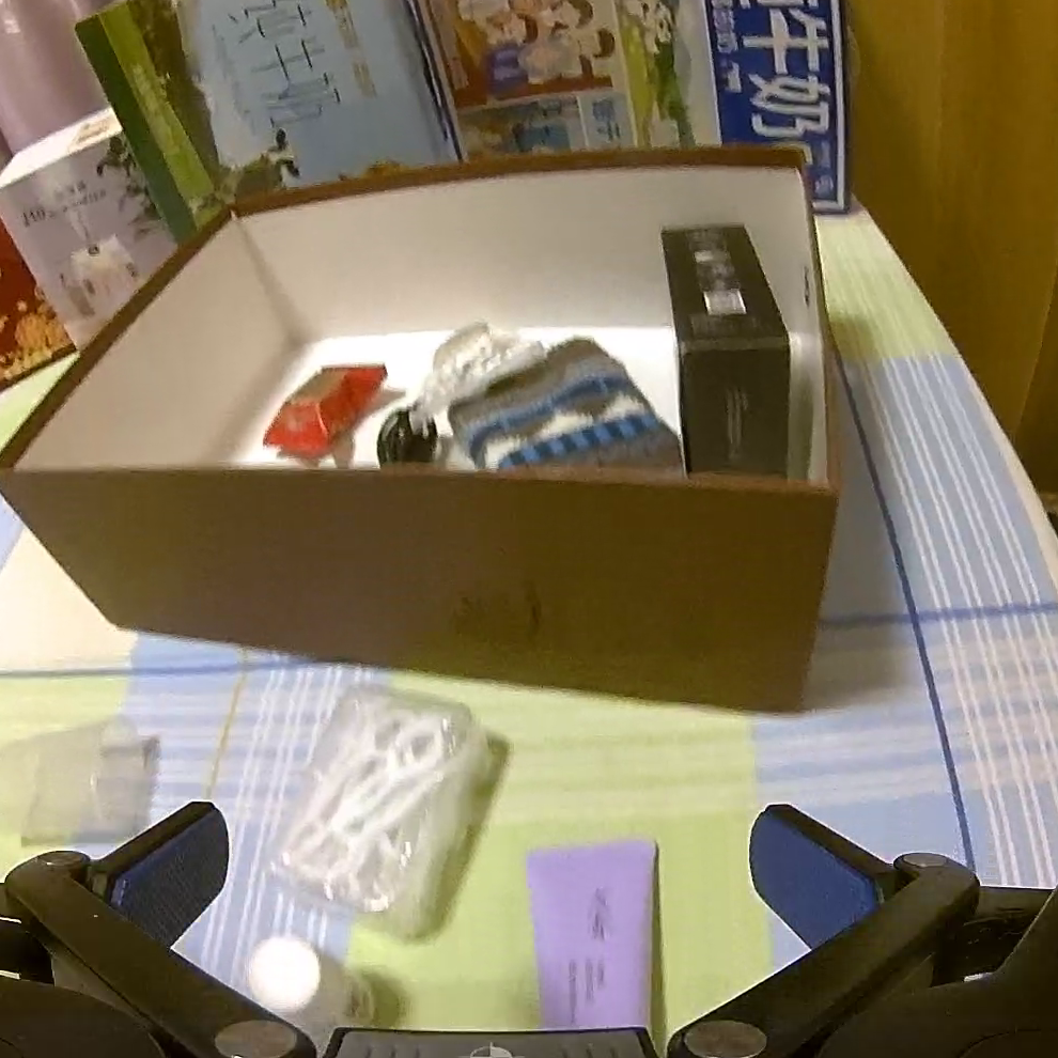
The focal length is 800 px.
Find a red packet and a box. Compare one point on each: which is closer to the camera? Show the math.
Red packet: pixel (333, 398), depth: about 42.0 cm
Box: pixel (619, 580), depth: about 24.4 cm
Compare the depths: 24.4 < 42.0
Closer: box
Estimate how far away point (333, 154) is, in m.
0.459
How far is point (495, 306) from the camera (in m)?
0.450
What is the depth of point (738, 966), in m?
0.234
